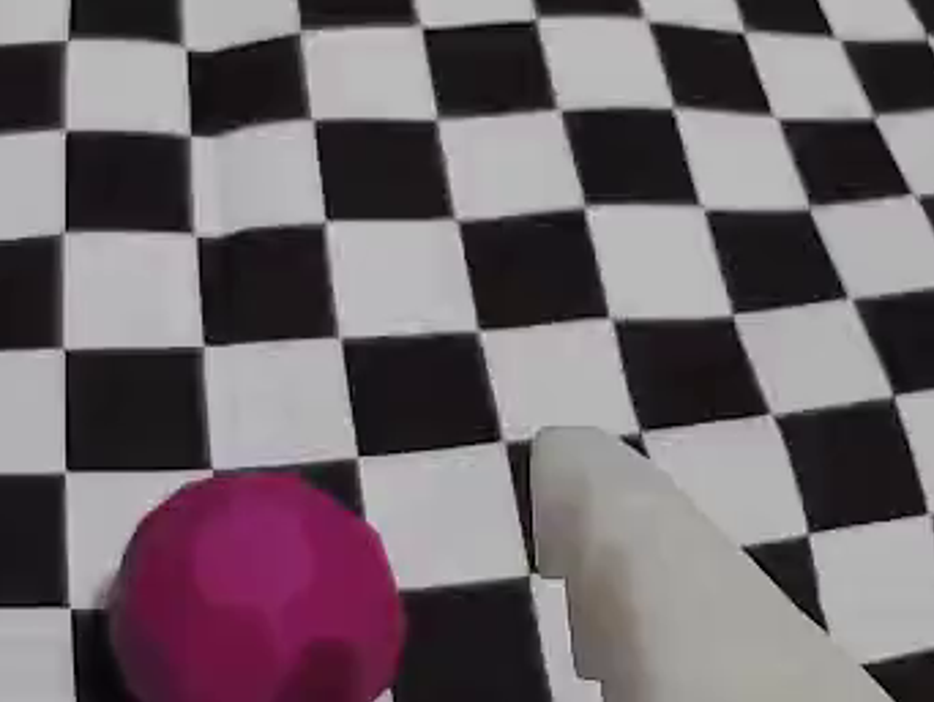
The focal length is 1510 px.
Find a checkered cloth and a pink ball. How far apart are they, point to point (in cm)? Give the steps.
Checkered cloth: pixel (36, 69), depth ~ 23.8 cm
Pink ball: pixel (255, 596), depth ~ 15.2 cm
Offset in the image plane ~ 7.8 cm
Depth offset = 23.8 - 15.2 = 8.6 cm
Straight-line distance = sqrt(offset in the image plane**2 + depth offset**2) = sqrt(7.8**2 + 8.6**2) = 11.6 cm
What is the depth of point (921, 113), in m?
0.255
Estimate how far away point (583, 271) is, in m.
0.224
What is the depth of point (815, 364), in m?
0.216
